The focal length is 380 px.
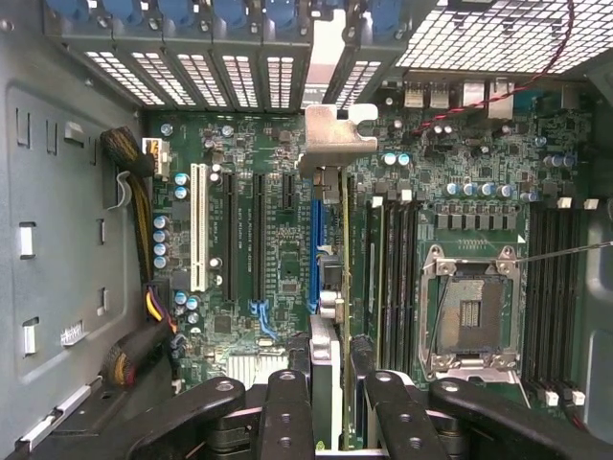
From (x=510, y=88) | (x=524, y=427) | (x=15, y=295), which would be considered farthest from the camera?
(x=510, y=88)

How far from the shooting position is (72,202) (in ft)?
0.578

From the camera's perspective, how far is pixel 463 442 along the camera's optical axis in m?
0.095

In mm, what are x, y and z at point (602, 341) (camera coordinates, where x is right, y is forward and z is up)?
(217, 271, -78)

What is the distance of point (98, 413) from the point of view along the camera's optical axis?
0.560 feet

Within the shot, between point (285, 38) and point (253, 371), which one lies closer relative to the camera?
point (285, 38)

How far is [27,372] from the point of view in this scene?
145 millimetres

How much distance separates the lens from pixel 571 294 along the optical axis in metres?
0.281

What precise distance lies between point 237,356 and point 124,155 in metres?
0.155

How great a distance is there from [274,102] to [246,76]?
0.155ft

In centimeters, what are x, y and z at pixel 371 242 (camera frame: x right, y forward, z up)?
(4.6, 26.2, -0.6)

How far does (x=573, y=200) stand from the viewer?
10.41 inches

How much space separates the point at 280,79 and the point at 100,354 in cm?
17.7

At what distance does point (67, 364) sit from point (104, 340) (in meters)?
0.036

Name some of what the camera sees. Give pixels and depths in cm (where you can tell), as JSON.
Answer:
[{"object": "open processor socket", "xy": [470, 311], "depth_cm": 27.9}, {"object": "motherboard", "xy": [278, 240], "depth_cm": 26.8}, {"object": "gpu", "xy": [330, 287]}]

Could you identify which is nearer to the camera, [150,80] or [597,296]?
[150,80]

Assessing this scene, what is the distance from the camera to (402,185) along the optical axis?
267 millimetres

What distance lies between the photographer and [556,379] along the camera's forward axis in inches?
11.18
